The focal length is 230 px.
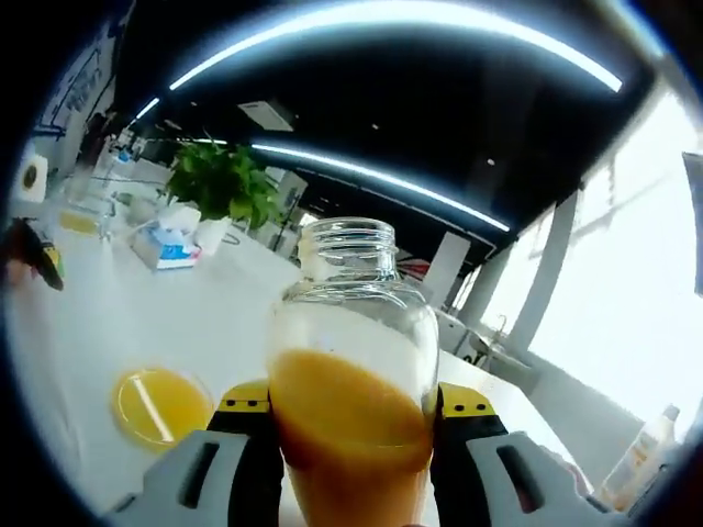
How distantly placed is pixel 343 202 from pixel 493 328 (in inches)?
156.67

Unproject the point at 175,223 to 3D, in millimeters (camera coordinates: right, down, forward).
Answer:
(-390, -98, 363)

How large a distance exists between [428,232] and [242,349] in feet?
16.87

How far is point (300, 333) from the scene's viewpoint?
0.251ft

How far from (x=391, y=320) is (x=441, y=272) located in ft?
16.47

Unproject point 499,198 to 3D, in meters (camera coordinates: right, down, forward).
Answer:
(2.173, -1.140, 3.101)

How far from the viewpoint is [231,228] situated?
3.895ft

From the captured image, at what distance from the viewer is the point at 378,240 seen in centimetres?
8.5

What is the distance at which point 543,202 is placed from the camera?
8.356ft

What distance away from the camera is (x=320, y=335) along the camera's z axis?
0.246ft

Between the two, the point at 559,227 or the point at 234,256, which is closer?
the point at 234,256

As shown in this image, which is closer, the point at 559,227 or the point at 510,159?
the point at 559,227

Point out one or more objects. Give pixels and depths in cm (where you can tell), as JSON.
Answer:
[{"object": "filled Petri dish", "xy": [162, 404]}, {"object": "bottle", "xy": [352, 383], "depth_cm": 7.0}, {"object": "green potted plant", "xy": [224, 192], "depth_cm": 47.9}]

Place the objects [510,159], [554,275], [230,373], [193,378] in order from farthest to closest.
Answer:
[510,159]
[554,275]
[230,373]
[193,378]

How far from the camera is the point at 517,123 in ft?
5.37

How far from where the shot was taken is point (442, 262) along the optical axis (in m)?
4.80

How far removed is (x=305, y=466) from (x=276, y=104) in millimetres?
4202

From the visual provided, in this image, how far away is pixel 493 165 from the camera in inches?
98.74
